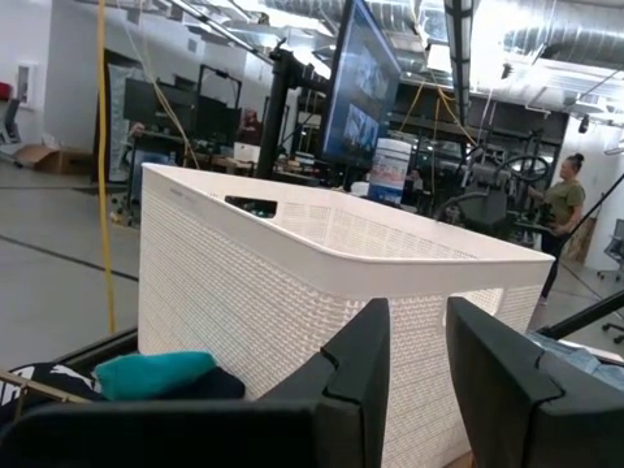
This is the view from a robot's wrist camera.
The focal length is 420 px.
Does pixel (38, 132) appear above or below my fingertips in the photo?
above
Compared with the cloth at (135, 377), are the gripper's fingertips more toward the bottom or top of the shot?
top
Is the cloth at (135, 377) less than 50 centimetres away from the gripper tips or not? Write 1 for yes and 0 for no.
1
